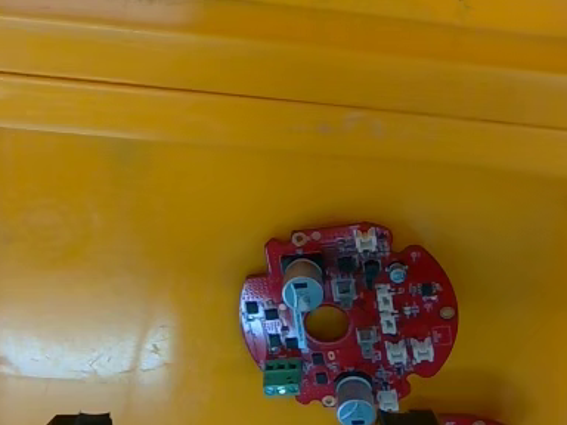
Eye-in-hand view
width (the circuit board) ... 91 mm
